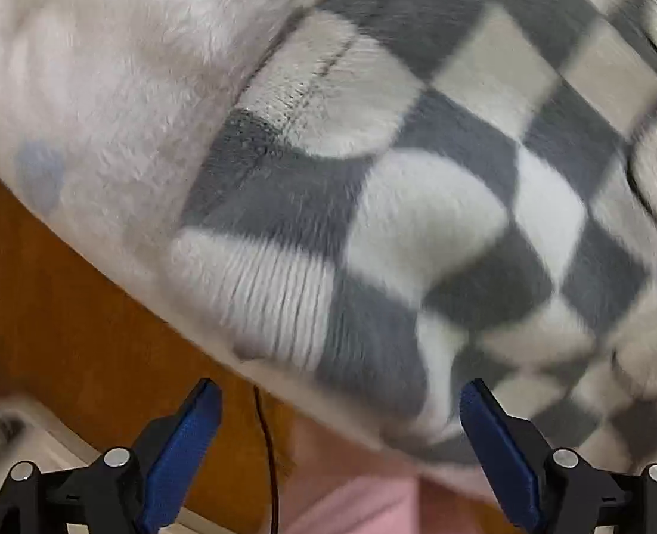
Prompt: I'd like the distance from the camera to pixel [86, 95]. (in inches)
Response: 6.7 in

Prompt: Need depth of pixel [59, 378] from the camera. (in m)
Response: 0.883 m

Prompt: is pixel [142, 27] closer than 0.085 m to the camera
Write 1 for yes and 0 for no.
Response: 0

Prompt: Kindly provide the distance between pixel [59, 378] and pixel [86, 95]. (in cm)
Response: 109.0 cm

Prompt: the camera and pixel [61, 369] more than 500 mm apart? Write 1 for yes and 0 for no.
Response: 1

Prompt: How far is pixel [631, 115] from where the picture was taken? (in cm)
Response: 14.9 cm

